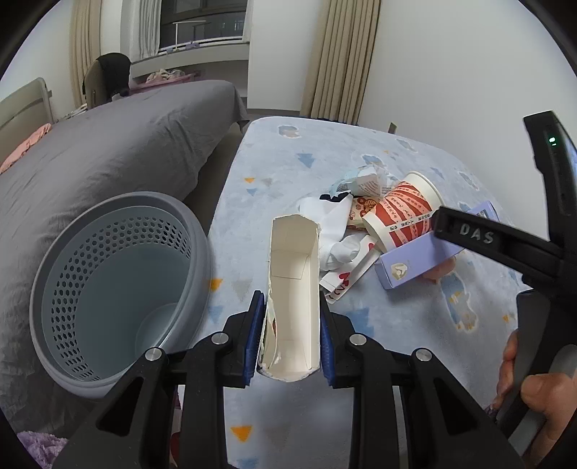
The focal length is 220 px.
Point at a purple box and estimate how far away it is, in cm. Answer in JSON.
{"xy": [405, 262], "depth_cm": 17.6}
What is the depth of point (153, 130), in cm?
45.6
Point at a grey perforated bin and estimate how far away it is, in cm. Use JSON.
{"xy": [123, 280], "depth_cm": 30.7}
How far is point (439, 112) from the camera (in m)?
0.74
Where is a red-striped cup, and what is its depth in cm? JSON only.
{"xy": [399, 219], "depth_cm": 20.1}
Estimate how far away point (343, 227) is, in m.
0.24
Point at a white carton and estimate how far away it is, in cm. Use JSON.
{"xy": [289, 354], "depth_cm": 8.8}
